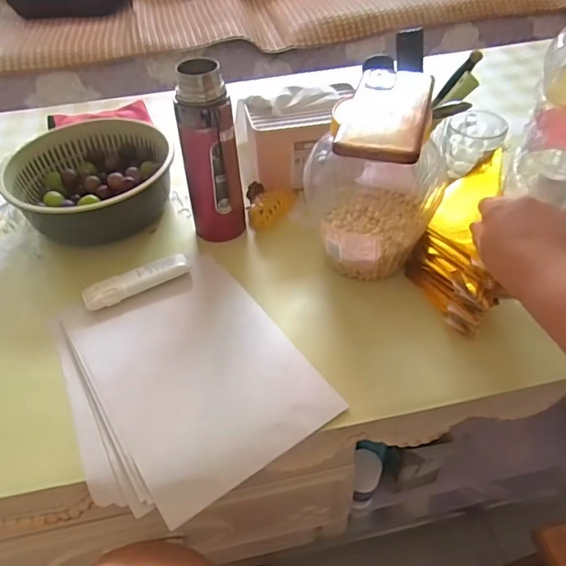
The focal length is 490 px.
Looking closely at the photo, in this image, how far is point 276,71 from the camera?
1410 mm

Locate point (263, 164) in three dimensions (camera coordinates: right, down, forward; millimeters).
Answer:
(-27, -164, 680)

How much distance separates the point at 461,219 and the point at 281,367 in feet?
0.894

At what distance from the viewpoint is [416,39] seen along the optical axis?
690mm

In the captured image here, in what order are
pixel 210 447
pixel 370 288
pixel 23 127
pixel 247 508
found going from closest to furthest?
pixel 210 447 → pixel 370 288 → pixel 247 508 → pixel 23 127

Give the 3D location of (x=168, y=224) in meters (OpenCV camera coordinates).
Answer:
(-0.163, -0.084, 0.699)

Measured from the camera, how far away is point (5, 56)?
51.80 inches

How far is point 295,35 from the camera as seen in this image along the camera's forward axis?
4.587ft

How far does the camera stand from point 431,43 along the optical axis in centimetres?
146.5

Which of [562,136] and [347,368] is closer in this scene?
[347,368]

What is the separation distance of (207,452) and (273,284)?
0.219 m

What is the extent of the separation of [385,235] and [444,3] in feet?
3.903

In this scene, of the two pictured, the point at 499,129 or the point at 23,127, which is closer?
the point at 499,129

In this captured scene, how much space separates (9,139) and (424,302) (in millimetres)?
797

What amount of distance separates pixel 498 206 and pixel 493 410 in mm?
213

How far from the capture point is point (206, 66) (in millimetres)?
523

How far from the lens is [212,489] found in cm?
42.9

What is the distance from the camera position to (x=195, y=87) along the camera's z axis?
0.525m

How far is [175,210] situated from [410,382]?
1.349 feet

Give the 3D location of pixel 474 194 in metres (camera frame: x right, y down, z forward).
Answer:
(0.229, -0.106, 0.595)

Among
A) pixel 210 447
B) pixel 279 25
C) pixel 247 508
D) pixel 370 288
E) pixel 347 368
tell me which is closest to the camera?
pixel 210 447

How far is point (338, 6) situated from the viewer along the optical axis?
149.8 cm
